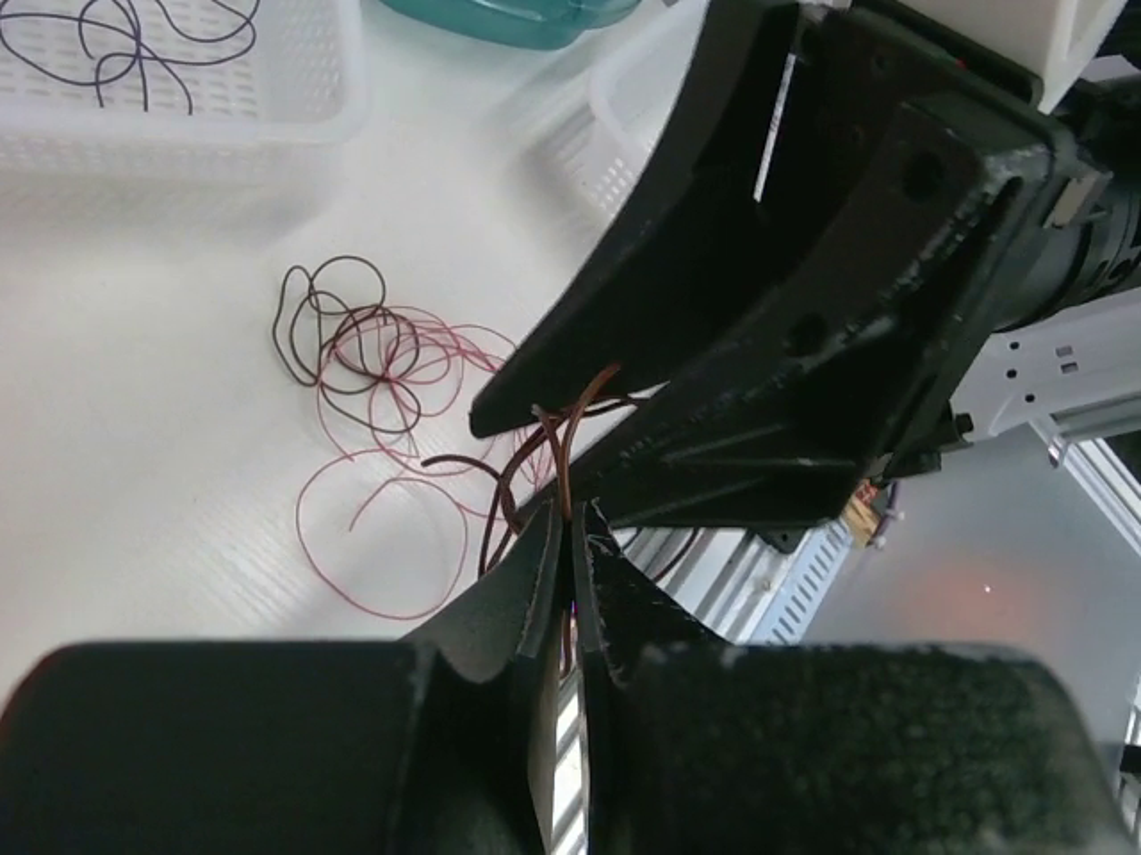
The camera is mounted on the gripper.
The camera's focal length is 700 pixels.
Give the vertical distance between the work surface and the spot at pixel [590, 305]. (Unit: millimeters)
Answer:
About 295 mm.
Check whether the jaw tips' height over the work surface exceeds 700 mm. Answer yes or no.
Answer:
No.
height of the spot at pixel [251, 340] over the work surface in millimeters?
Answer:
About 0 mm.
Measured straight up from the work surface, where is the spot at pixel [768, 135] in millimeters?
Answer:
About 333 mm.
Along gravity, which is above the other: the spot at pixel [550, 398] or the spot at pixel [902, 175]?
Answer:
The spot at pixel [902, 175].
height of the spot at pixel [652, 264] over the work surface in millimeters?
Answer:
About 306 mm.
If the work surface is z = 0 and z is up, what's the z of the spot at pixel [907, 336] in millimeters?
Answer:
About 344 mm.
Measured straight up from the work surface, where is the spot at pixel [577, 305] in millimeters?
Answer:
About 293 mm.
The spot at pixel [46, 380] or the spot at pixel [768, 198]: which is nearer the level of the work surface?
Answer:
The spot at pixel [46, 380].
